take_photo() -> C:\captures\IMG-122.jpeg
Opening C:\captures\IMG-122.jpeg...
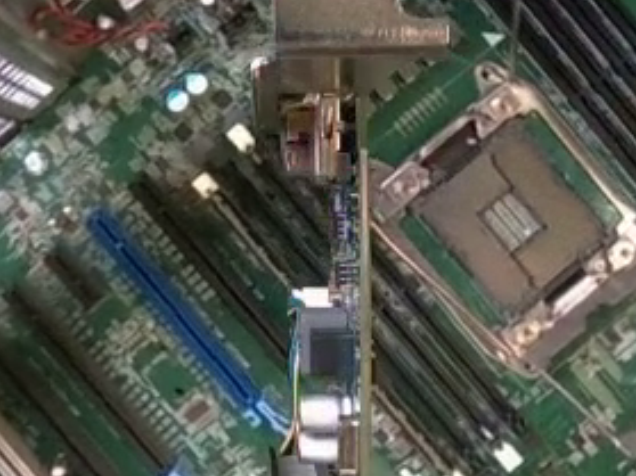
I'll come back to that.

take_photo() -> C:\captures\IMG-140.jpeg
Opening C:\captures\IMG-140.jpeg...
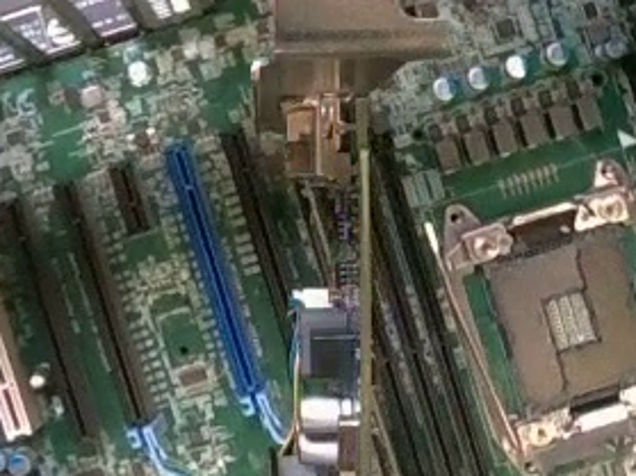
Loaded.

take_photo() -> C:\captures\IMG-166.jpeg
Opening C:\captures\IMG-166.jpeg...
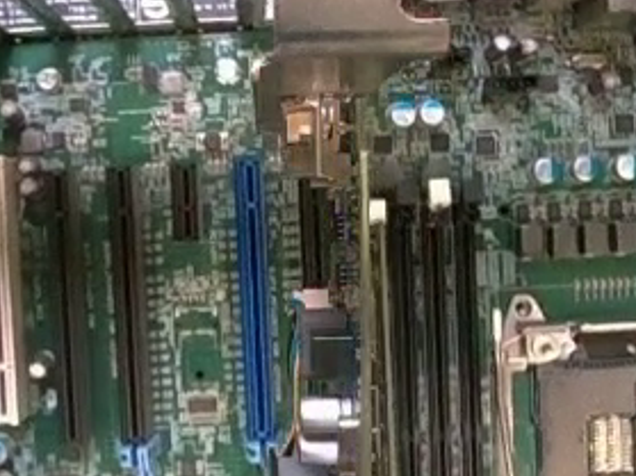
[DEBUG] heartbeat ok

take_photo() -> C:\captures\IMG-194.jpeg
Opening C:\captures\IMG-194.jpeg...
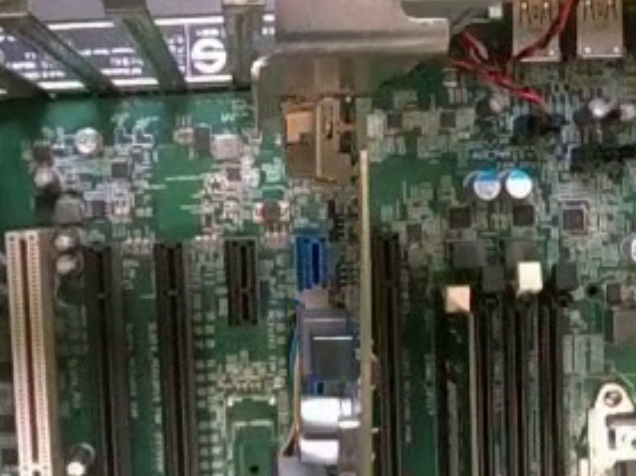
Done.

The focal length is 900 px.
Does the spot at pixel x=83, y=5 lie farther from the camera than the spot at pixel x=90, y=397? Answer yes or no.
No.
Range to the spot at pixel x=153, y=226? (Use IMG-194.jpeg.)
26.1 centimetres.
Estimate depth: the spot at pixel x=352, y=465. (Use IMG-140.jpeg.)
14.4 centimetres.
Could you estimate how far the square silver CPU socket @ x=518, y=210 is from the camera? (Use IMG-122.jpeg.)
33.5 centimetres.
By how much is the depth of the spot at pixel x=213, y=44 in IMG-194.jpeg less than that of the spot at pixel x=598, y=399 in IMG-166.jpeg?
10.7 centimetres.
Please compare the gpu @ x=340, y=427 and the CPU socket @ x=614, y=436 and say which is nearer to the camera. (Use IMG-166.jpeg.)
The gpu.
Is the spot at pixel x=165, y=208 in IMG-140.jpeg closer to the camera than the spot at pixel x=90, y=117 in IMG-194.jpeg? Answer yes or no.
No.
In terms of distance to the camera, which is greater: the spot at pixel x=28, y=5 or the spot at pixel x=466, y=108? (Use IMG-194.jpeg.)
The spot at pixel x=466, y=108.
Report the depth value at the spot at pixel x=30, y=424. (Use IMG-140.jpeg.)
30.5 centimetres.
